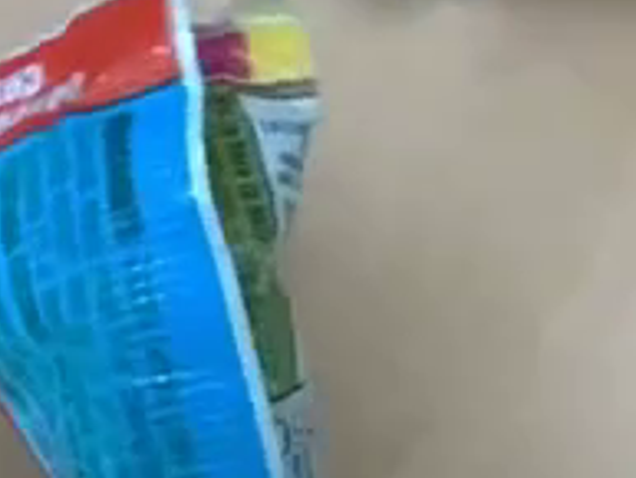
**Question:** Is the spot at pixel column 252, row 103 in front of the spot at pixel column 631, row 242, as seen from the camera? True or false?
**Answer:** True.

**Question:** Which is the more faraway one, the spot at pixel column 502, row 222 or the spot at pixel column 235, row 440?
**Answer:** The spot at pixel column 502, row 222.

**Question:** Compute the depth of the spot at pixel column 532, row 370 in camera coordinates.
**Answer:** 12.8 centimeters.

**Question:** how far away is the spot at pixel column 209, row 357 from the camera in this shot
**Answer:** 7.8 centimeters.

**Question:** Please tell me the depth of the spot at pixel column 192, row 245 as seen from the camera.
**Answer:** 7.7 centimeters.

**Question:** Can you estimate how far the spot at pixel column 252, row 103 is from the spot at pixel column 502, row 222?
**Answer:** 4.9 centimeters.

